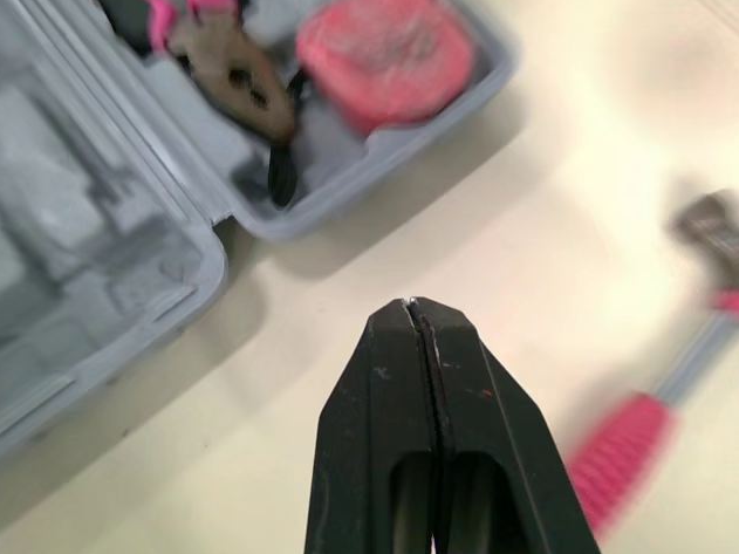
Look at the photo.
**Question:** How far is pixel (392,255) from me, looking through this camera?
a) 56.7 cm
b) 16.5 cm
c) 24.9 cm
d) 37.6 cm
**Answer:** b

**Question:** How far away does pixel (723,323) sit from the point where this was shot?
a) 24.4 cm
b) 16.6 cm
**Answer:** b

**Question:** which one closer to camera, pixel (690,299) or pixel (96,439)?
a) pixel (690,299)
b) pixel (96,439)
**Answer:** b

